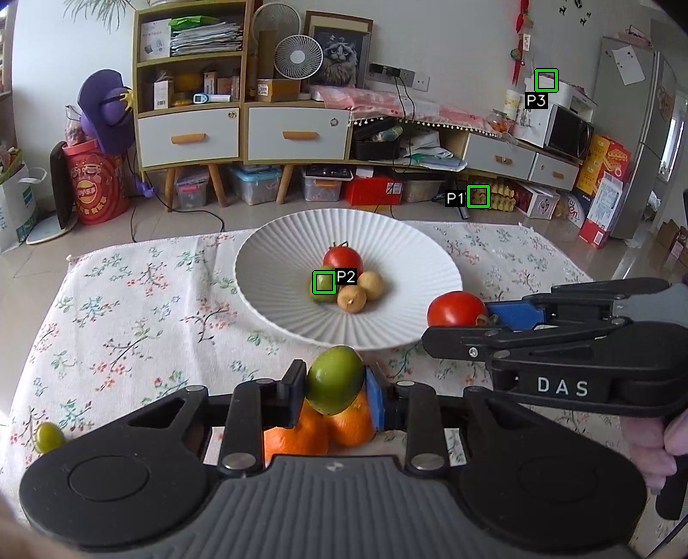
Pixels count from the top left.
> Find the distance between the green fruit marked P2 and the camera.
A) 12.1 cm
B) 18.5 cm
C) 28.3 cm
C)
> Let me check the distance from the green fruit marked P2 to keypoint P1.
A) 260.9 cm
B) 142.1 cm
B)
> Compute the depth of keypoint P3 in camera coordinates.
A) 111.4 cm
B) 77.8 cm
A)
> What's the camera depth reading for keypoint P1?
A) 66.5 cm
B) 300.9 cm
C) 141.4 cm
C)
